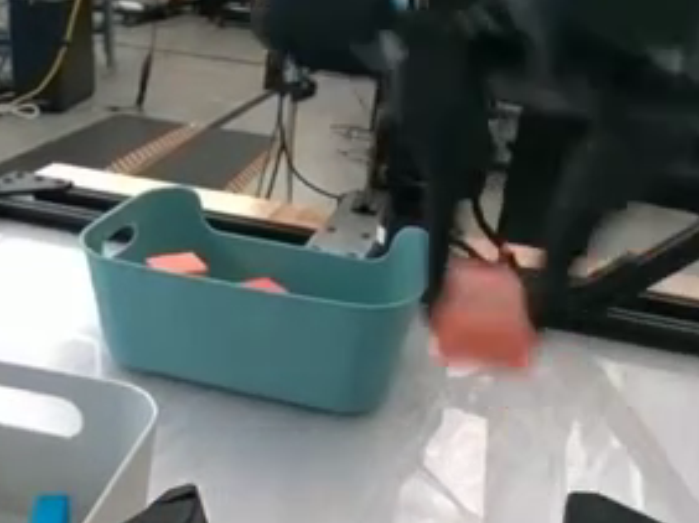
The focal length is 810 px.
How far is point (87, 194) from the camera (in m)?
0.765
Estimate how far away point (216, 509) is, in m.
0.411
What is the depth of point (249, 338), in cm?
46.7
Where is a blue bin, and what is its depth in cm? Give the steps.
Pixel: (301, 348)
Opposite edges: (91, 271), (409, 326)
Size in pixels = sqrt((409 - 91)^2 + (326 - 271)^2) = 323 px
True size ≈ 19.0 cm
Distance from the camera = focal length * true size / size in pixels = 810 * 19.0 / 323 = 47.6 cm
